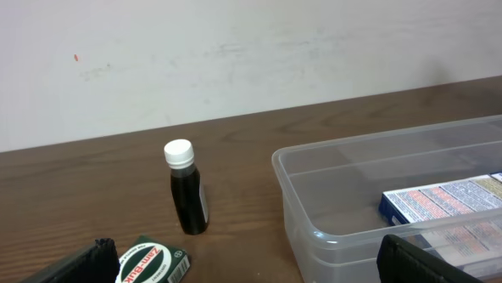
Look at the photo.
Seen from the wrist camera, the green Zam-Buk box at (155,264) sits off the gripper axis vertically, at 15.2 cm down.
With the gripper as reference, the white cap sits to the left.
To bring the tool in line with the green Zam-Buk box, nudge it left.
The camera depth at the green Zam-Buk box is 27.9 cm.
